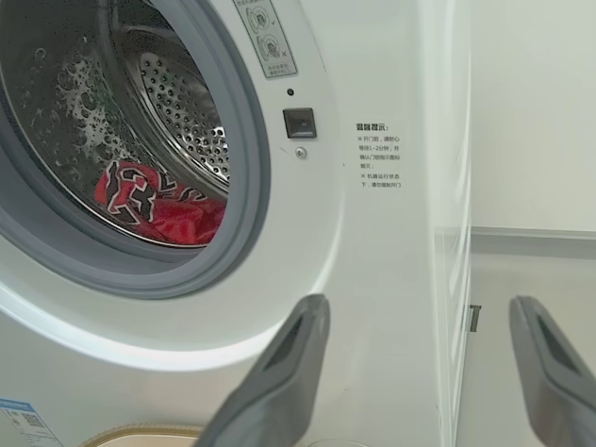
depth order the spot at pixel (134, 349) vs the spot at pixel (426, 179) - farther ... spot at pixel (134, 349)
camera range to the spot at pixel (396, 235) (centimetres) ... 32.6
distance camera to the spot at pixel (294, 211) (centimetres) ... 36.8
